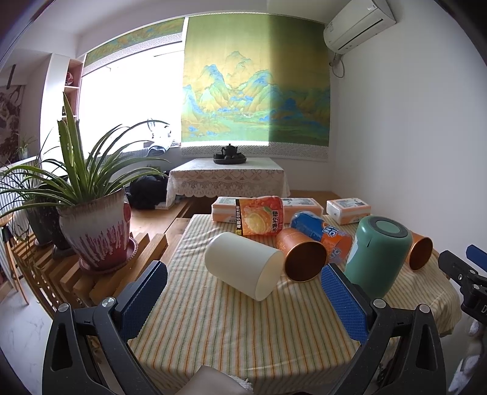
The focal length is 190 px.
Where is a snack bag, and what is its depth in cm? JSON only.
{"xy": [260, 216], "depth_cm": 36.6}
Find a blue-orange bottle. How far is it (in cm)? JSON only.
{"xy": [323, 234], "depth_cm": 30.5}
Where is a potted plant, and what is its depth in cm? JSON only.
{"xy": [94, 234], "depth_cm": 23.3}
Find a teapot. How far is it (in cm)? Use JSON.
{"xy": [228, 152], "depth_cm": 131.7}
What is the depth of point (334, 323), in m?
0.190
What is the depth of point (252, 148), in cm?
172.9
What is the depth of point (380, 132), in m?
1.003
